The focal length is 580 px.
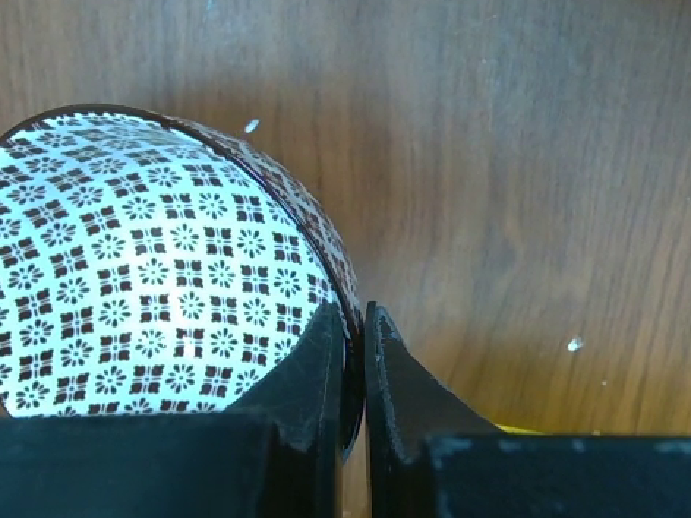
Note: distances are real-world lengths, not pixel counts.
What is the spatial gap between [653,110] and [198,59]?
0.15 metres

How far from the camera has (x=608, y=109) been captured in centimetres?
18.2

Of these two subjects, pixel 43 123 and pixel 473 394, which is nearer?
pixel 43 123

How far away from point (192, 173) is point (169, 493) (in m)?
0.14

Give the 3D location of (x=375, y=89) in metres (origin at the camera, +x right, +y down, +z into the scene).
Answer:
(0.010, -0.055, 0.185)

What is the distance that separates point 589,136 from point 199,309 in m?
0.14

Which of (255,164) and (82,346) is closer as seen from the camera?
(255,164)

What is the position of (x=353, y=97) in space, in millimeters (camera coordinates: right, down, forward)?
(3, -52, 186)

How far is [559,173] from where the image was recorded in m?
0.19

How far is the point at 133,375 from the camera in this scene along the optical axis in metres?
0.17

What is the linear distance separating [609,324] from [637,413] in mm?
42

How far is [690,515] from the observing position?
0.03 meters

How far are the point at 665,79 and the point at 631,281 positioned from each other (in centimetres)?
7.0

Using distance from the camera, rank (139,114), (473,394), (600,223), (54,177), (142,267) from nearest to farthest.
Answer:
(139,114) → (54,177) → (142,267) → (600,223) → (473,394)

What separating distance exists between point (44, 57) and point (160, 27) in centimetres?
4.0

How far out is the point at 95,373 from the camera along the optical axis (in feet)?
0.56

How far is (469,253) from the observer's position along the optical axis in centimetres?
20.2

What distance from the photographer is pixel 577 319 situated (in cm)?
20.9

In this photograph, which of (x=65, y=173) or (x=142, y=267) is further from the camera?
(x=142, y=267)

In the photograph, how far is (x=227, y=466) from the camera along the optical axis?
35 mm

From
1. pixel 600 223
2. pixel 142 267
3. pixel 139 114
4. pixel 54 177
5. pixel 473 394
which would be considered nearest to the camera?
pixel 139 114

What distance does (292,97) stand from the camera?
0.19 metres

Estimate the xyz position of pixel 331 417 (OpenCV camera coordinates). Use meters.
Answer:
(-0.002, 0.022, 0.079)
